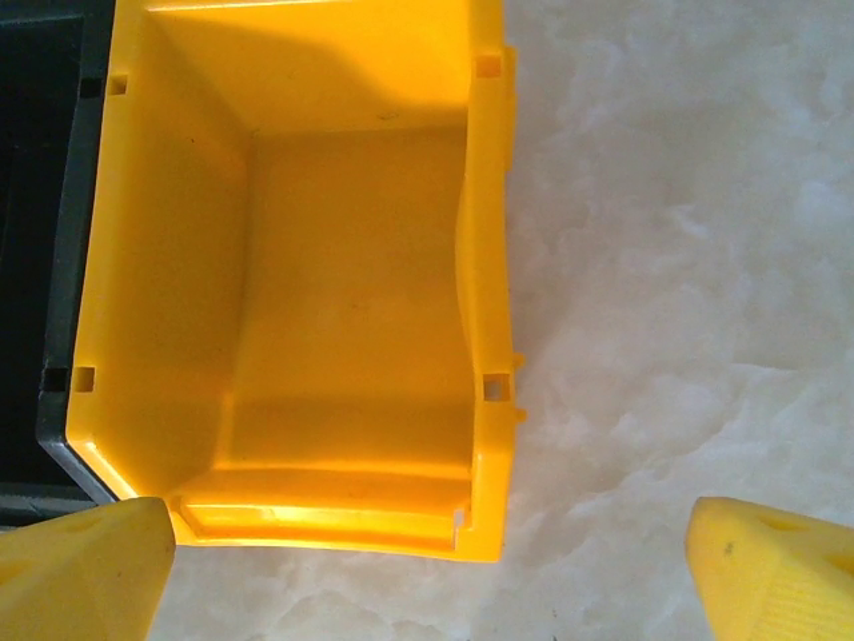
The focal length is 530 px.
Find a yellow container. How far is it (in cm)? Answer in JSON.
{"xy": [347, 267], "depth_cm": 22.0}
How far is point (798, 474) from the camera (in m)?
0.192
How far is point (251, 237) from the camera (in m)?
0.227
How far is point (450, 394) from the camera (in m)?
0.208
